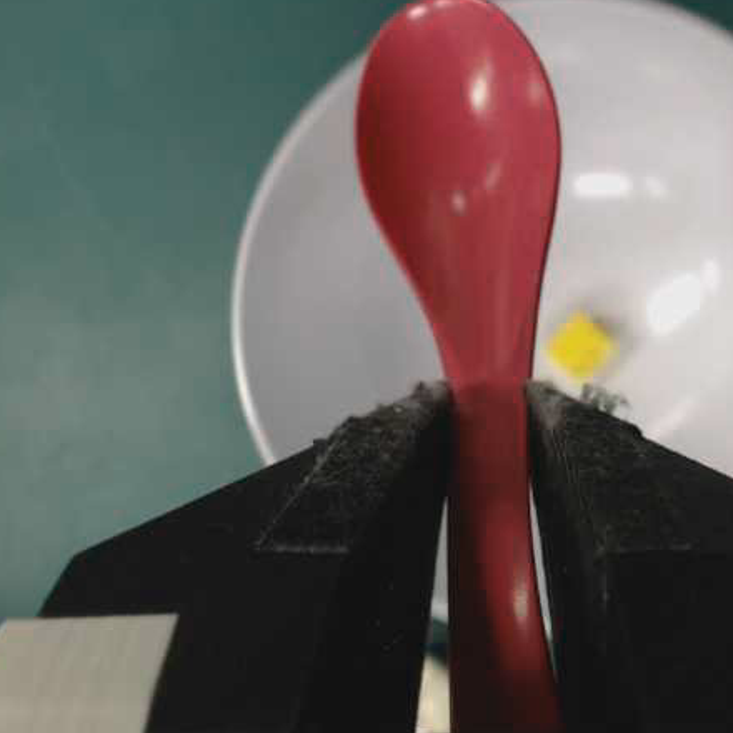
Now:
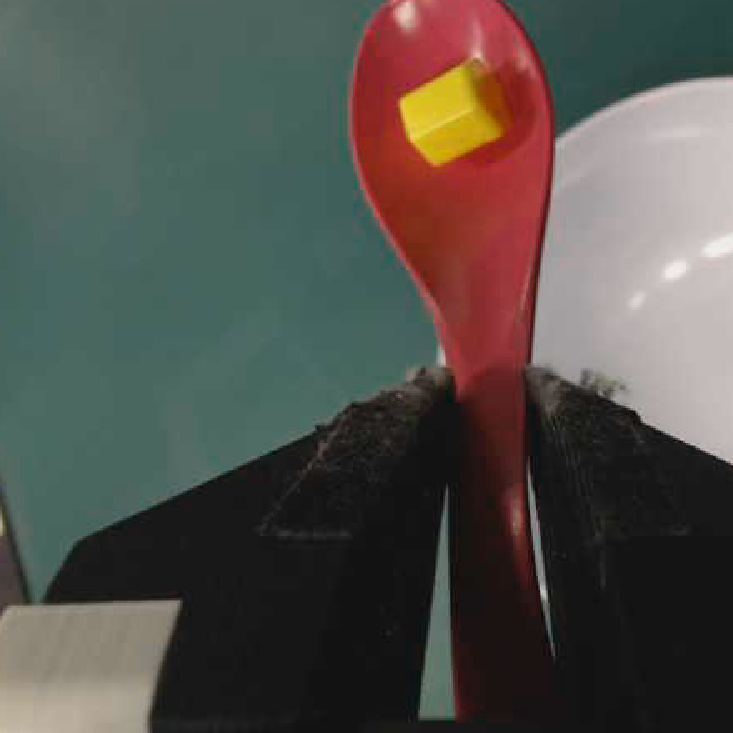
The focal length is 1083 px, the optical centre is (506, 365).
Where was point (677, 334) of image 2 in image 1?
hidden
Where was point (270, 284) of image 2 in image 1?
[40, 61]
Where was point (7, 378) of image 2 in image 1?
out of view
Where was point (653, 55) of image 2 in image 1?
out of view
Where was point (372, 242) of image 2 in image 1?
[175, 41]
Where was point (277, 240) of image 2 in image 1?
[55, 9]
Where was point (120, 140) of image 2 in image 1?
out of view
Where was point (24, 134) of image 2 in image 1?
out of view
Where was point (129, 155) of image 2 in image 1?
out of view
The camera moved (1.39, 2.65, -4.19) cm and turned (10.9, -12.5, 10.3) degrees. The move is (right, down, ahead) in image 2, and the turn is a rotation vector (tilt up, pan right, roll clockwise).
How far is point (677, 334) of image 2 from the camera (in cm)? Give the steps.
In image 1: hidden, so can't triangulate
Depth by eye ≈ 33.9 cm
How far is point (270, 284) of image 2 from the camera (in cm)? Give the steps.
In image 1: (40, 61)
Lens distortion: small
With the camera's turn undone = (40, 61) rotated by (-10.9, 12.5, -10.3) degrees = (284, 346)
Shift in y = 346 - 284 = 62 px
Pixels from centre = 346 - 365 = -19 px
Depth = (focal length * move down - pixels from centre * move ahead) / shift = (1083 * 2.65 - (-19) * (-4.19)) / 62 = (2869.95 - 79.61) / 62 = 2790.34 / 62 = 45.0 cm
